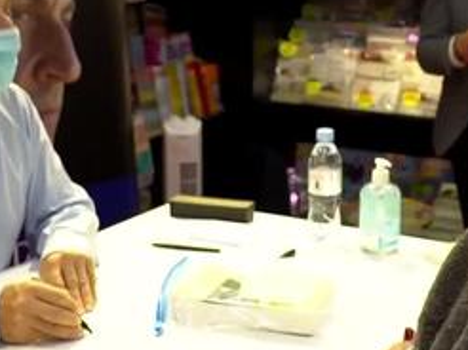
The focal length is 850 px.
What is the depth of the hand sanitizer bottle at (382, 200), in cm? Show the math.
Edge pixels: (379, 157), (379, 255)
Real size parallel to the image plane ≈ 22.8 cm
Apparent size = 255 - 157 = 98 px
Distance from the camera = focal length · real size / apparent size = 850 · 22.8 / 98 = 197.8 cm
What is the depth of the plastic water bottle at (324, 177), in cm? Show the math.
Edge pixels: (324, 127), (324, 240)
Real size parallel to the image plane ≈ 28.8 cm
Apparent size = 240 - 127 = 113 px
Distance from the camera = focal length · real size / apparent size = 850 · 28.8 / 113 = 216.6 cm
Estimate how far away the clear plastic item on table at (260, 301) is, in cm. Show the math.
Edge pixels: (167, 288), (333, 303)
Real size parallel to the image plane ≈ 30.7 cm
Apparent size = √((333 - 167)² + (303 - 288)²) = 167 px
Distance from the camera = focal length · real size / apparent size = 850 · 30.7 / 167 = 156.3 cm
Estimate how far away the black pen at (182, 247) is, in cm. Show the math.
Edge pixels: (152, 244), (221, 250)
Real size parallel to the image plane ≈ 16.3 cm
Apparent size = √((221 - 152)² + (250 - 244)²) = 69 px
Distance from the camera = focal length · real size / apparent size = 850 · 16.3 / 69 = 200.8 cm
